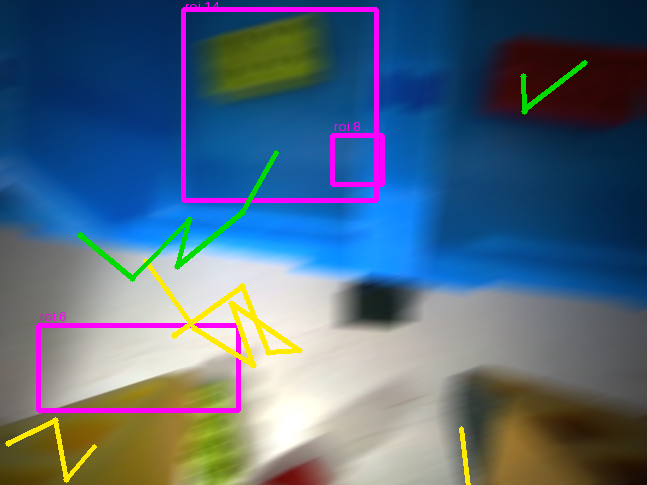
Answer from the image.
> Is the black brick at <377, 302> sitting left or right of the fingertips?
right
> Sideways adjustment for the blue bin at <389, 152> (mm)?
20 right
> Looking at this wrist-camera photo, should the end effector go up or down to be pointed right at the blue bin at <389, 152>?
up
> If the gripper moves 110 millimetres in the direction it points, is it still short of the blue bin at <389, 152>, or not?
no
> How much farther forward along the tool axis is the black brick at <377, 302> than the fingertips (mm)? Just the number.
103
